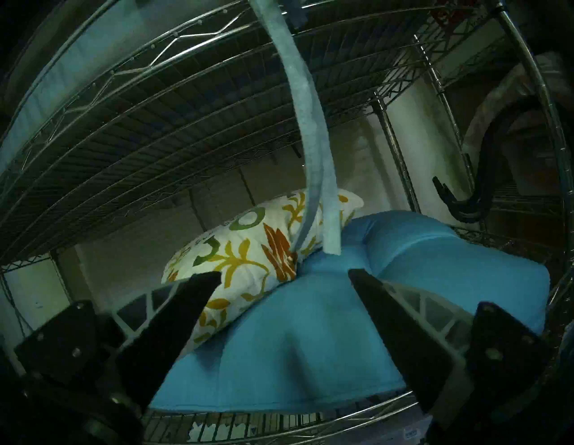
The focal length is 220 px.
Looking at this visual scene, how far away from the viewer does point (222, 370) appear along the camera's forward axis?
0.652ft

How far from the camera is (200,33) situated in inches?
5.66

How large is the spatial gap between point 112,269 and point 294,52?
100.7 cm

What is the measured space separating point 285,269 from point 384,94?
1.711ft

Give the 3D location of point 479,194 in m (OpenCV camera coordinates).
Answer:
(0.258, -0.029, 0.252)

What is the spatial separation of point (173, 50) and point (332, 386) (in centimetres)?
28.8

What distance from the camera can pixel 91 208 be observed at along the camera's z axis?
0.447 metres

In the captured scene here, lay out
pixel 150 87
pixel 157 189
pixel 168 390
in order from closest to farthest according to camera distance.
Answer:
pixel 150 87
pixel 168 390
pixel 157 189

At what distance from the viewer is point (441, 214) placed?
2.240 ft

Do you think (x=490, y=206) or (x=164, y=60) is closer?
(x=164, y=60)

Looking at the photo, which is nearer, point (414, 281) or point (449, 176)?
point (414, 281)

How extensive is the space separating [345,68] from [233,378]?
0.416 m

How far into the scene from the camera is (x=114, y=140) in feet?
0.803

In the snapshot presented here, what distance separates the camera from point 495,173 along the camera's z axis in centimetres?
23.1

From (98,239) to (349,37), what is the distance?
1.020 m

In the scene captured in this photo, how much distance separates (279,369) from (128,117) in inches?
11.69

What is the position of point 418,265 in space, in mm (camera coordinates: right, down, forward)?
(142, 52, 218)

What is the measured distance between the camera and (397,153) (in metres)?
0.560

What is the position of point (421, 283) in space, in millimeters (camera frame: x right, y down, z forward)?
(126, 61, 186)

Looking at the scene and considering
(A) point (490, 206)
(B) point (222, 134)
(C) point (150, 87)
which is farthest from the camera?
(B) point (222, 134)

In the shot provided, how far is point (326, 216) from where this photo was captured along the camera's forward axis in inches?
4.75

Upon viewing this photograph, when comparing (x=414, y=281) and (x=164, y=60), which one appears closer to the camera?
(x=164, y=60)

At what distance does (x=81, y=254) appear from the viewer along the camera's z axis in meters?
0.775
